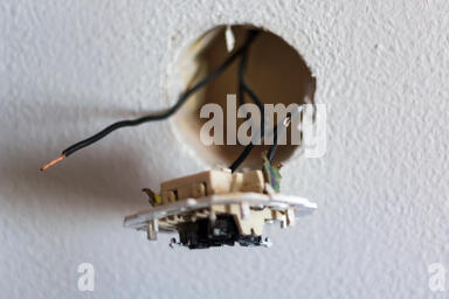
The beige plastic housing at (211, 185) is it farther from camera than the hole in wall at (261, 76)?
a) Yes
b) No
b) No
What's the z-distance of the black wire at (170, 110) from the camera?
a) 40.6 centimeters
b) 26.5 centimeters
c) 95.3 centimeters
d) 62.2 centimeters
a) 40.6 centimeters
Find the real distance, not the image one, between the black wire at (170, 110) and the beige plastic housing at (211, 185).
a) 7.3 centimeters
b) 5.0 centimeters
c) 10.8 centimeters
d) 3.4 centimeters
a) 7.3 centimeters
Length of the straight line joining the hole in wall at (261, 76) and the spot at (427, 159)?
a) 9.8 centimeters
b) 17.5 centimeters
a) 9.8 centimeters
What's the depth to the spot at (427, 159)?
a) 42.0 centimeters
b) 22.0 centimeters
c) 11.5 centimeters
d) 6.1 centimeters
a) 42.0 centimeters
Depth of the spot at (119, 207) from the viewer?
a) 41.2 centimeters
b) 77.9 centimeters
c) 11.5 centimeters
d) 21.8 centimeters
a) 41.2 centimeters
How far away from the viewer does the spot at (228, 133) sit?
a) 44.2 centimeters
b) 28.0 centimeters
a) 44.2 centimeters
